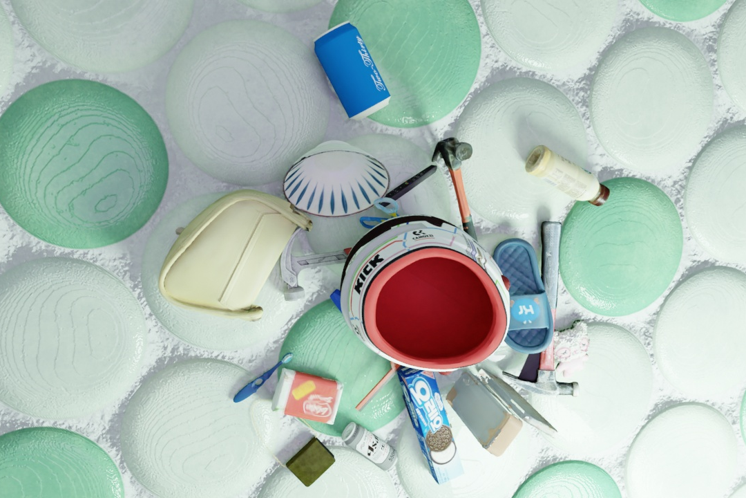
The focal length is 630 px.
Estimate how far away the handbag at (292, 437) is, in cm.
114.3
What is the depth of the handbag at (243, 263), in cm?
104.2
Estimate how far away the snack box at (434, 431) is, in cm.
117.4
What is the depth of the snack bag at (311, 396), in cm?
112.6
